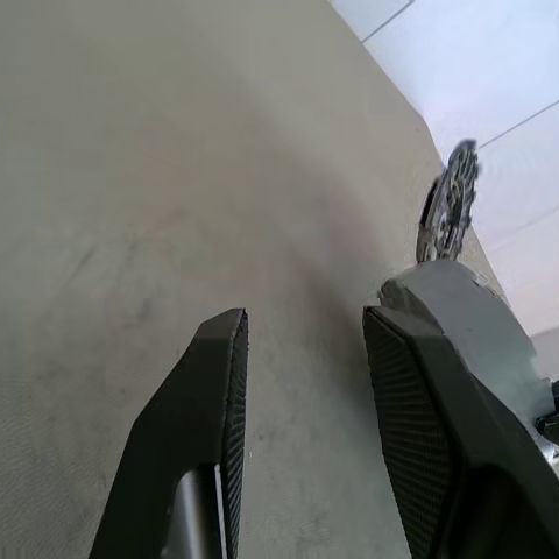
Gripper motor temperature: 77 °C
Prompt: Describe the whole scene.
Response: Two black gripper fingers with ridged inner faces reach over a plain grey-beige surface with faint marks on it. To the right, a smooth grey object and a dark, shiny, rough-textured piece sit near the surface's edge. Beyond that edge are pale panels or tiles with thin dark lines between them.

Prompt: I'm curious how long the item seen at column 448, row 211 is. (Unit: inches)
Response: Probably 2.4 inches.

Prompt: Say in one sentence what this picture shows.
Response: A black two-fingered gripper is held over a dull grey-beige surface, with a grey object and a shiny, rough-textured piece off to the right.

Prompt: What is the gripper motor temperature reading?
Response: 77 °C

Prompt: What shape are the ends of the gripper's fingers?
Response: They are angular, with flat, slanted sides.

